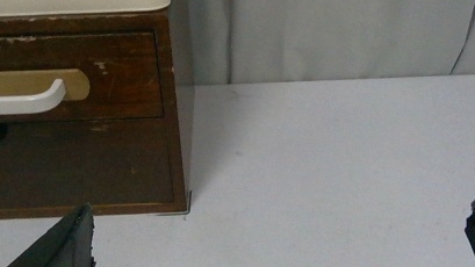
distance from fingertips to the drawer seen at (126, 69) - 30 centimeters
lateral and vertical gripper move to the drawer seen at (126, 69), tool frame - left 9 centimeters; down 10 centimeters
